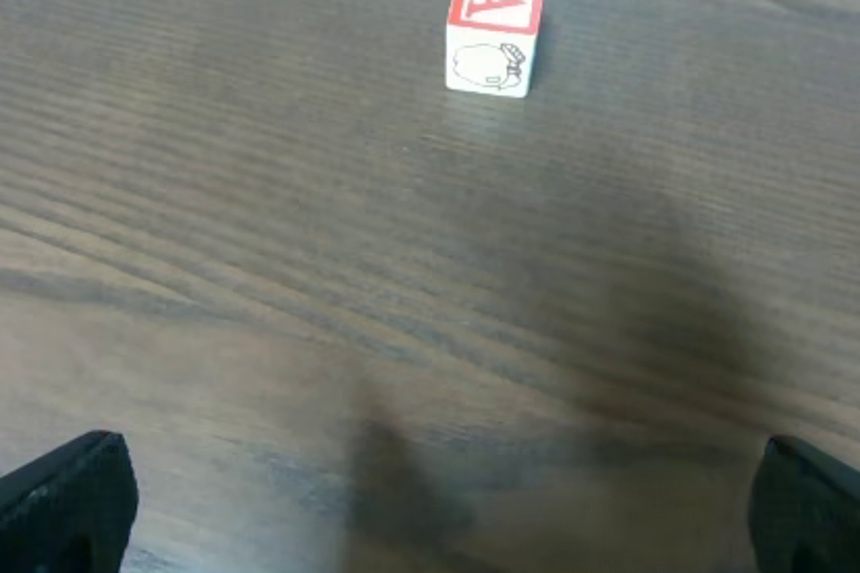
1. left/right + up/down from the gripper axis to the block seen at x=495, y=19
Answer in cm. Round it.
Right: 2 cm / up: 4 cm
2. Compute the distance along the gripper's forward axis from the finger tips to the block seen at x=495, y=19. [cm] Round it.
16 cm
